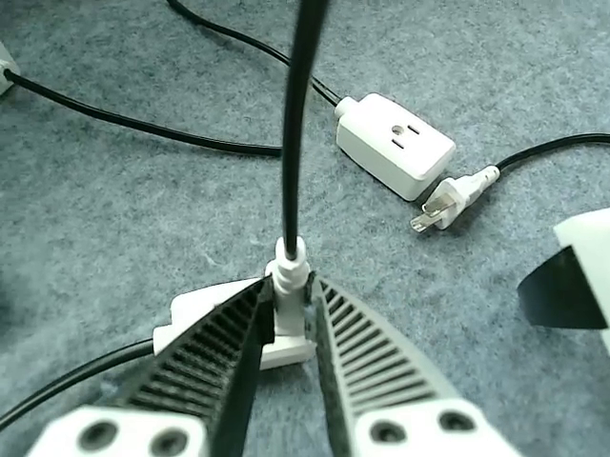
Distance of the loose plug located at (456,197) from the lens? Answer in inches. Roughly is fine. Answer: I'd estimate 7 inches.
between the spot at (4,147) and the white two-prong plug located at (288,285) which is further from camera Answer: That's the spot at (4,147).
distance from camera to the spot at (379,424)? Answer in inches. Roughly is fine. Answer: The camera is 3 inches from the spot at (379,424).
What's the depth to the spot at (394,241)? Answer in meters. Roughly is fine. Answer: Close to 0.18 meters.
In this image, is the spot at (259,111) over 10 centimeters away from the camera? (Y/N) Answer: Y
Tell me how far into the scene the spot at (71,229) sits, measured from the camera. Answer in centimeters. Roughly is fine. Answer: Somewhere near 17 centimeters.
